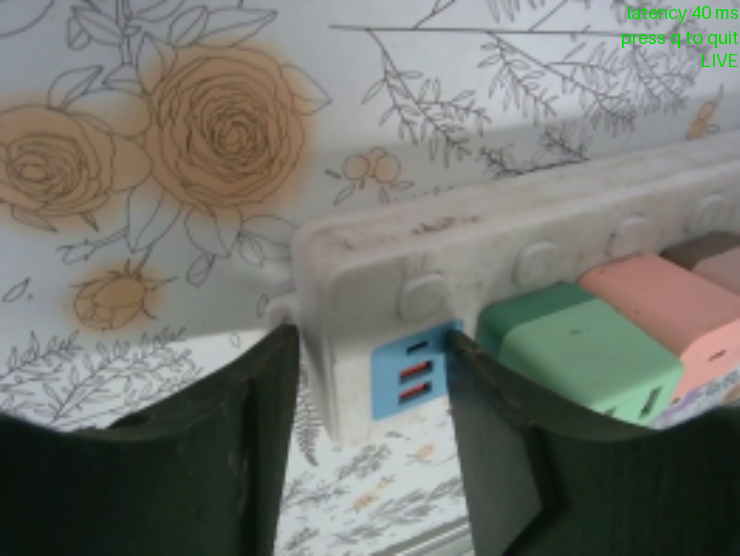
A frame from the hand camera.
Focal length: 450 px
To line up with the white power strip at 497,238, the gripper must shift right.
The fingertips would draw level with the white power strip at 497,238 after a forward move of 1.4 cm.
